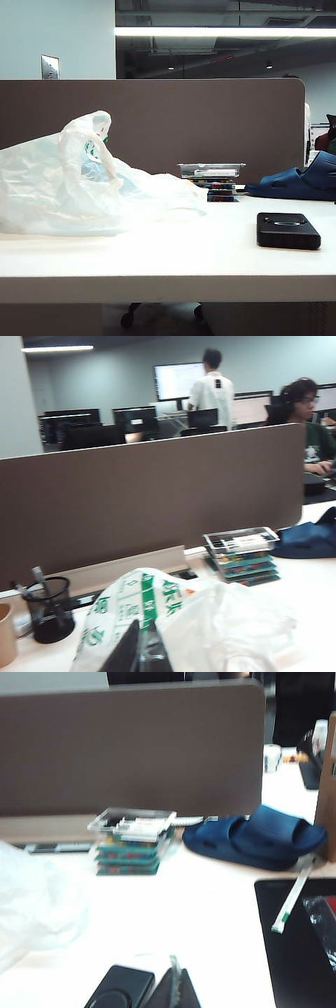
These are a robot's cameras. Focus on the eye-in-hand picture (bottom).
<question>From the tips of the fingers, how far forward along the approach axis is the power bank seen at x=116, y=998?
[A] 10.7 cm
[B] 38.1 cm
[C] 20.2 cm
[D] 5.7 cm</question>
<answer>[C]</answer>
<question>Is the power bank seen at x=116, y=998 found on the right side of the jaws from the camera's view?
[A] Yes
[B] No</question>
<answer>[B]</answer>
